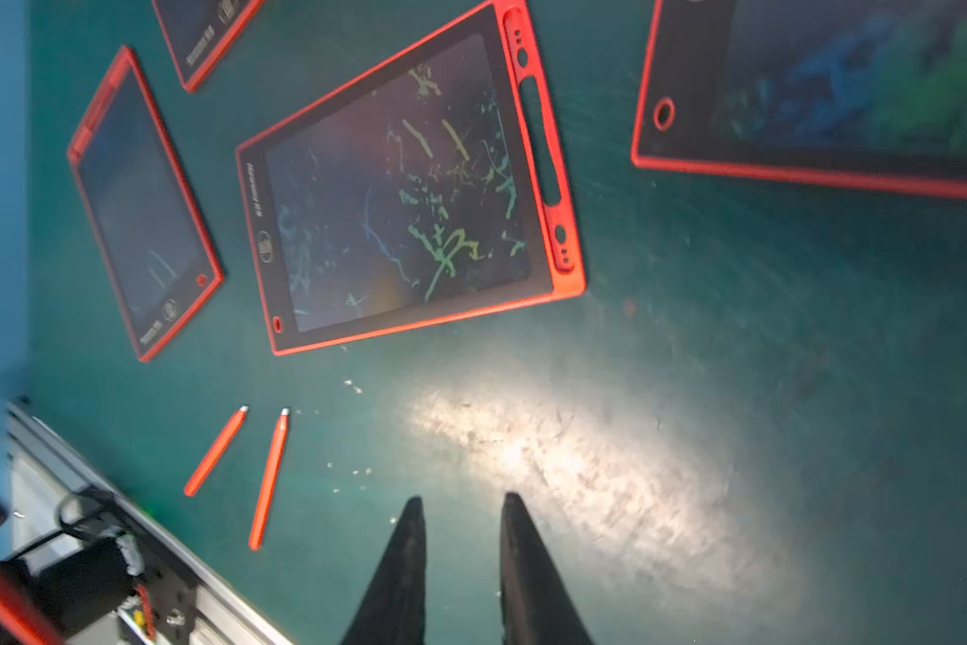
### Give your best guess for how wide the red-framed tablet at pixel (406, 228) is. Answer in mm. Roughly is fine. Return JSON.
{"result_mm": 145}

### Looking at this photo, what's the depth of the stylus at pixel (282, 424), in mm? Roughly is fine. Return JSON.
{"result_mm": 300}

